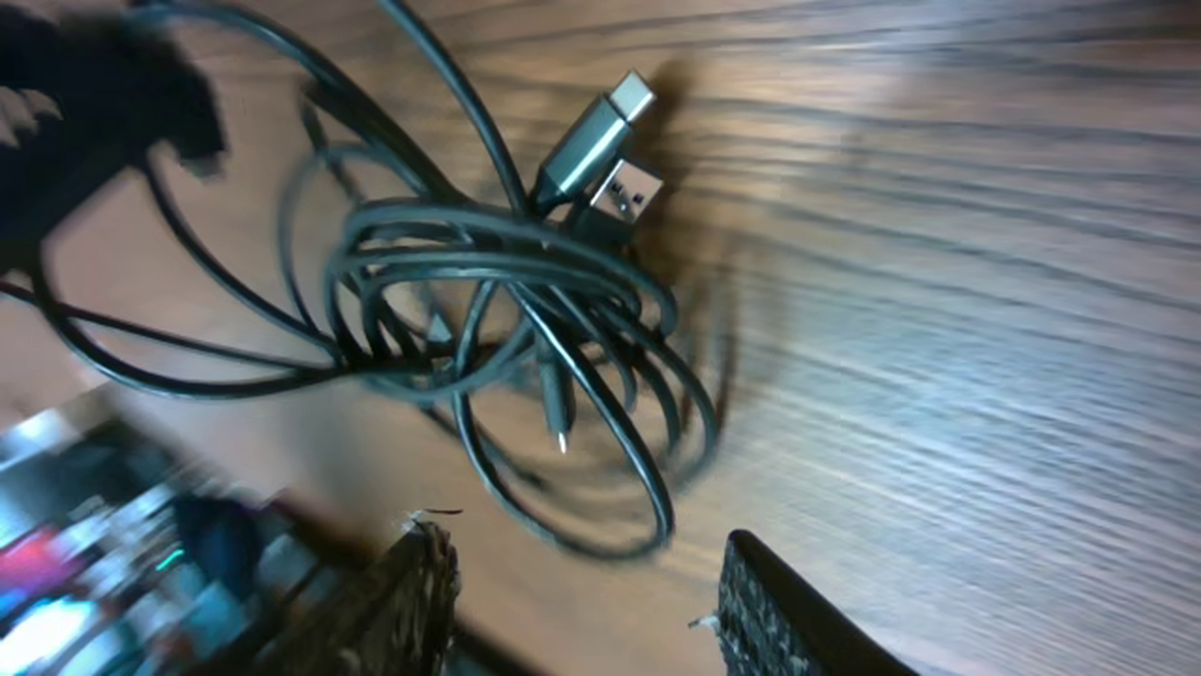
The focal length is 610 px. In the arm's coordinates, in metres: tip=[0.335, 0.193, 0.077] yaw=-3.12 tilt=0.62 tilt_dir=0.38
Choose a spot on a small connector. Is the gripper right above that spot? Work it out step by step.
Small connector: pixel (586, 151)
Where the gripper would land: (787, 307)
Gap right in the picture ~ -0.046 m
Gap up in the picture ~ 0.036 m
Picture right, in the arm's axes = (cos(yaw), sin(yaw)) = (cos(-3.12), sin(-3.12)) = (-1.000, -0.022)
Picture up, in the arm's axes = (-sin(yaw), cos(yaw)) = (0.022, -1.000)
Move = gap right * picture right + gap up * picture up = -0.046 * (-1.000, -0.022) + 0.036 * (0.022, -1.000) = (0.047, -0.035) m
New position = tip + move = (0.335, 0.193) + (0.047, -0.035) = (0.382, 0.158) m
Distance to move = sqrt(0.047**2 + (-0.035)**2) = 0.059 m
Lined up (within 0.02 m)? 0.059 >= 0.02, so no
